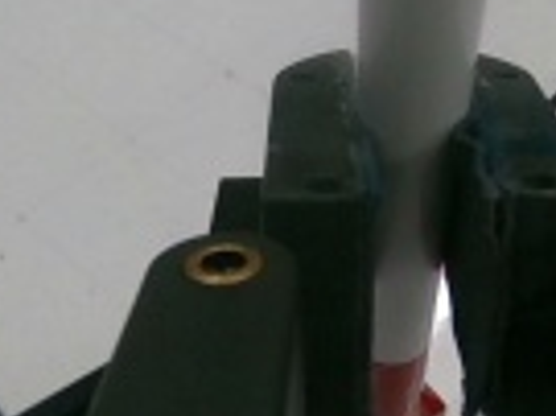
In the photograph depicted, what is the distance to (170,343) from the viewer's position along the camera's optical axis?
0.224 ft

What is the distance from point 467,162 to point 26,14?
0.171 metres

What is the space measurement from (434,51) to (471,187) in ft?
0.049

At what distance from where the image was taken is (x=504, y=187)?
8.3cm

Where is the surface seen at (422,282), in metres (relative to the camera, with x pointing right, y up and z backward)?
(0.017, -0.009, -0.105)

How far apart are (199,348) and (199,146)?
13.6 cm

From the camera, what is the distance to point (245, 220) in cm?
9.3

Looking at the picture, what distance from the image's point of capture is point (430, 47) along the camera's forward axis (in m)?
0.087

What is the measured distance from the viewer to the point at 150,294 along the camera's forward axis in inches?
2.93

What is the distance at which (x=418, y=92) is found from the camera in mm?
90

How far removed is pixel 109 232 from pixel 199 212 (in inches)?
0.74

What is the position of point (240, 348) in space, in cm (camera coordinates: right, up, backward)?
(-0.3, -1.0, -6.7)

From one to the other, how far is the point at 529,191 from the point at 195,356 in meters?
0.035

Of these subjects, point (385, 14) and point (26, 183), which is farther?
point (26, 183)

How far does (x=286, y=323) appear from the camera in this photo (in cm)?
7.0

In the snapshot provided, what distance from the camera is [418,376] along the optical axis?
116 mm

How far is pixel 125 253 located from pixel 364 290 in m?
0.105

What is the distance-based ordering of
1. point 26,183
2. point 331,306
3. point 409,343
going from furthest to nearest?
point 26,183, point 409,343, point 331,306

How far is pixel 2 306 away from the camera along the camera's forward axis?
0.576ft

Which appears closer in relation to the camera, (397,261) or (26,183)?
(397,261)

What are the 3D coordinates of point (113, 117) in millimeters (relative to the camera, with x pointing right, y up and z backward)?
(-37, 21, -208)

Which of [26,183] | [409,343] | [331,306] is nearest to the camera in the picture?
[331,306]
